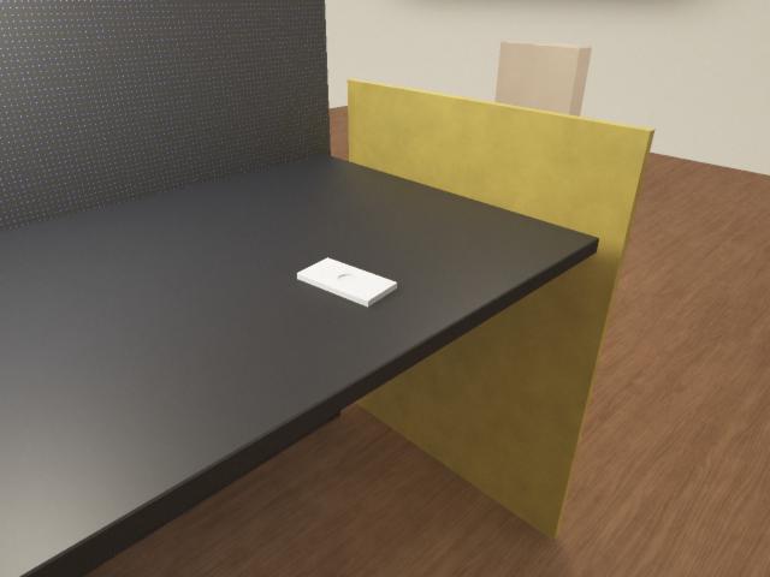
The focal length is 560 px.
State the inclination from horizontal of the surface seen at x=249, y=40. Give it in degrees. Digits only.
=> 90
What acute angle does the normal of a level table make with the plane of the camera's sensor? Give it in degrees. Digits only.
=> 29
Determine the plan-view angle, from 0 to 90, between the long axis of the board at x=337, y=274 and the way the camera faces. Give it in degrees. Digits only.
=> 53
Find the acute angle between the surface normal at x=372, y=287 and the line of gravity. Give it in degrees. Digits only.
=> 0
